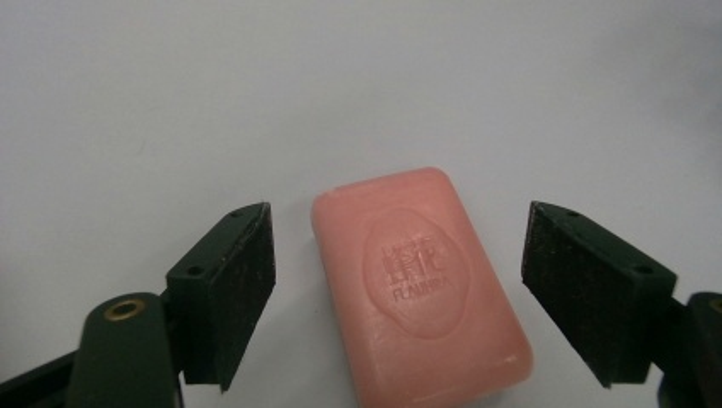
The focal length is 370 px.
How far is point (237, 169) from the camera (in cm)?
16.8
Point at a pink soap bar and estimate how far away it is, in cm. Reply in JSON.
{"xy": [436, 344], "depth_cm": 10.6}
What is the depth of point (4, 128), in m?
0.177
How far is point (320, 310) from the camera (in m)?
0.137
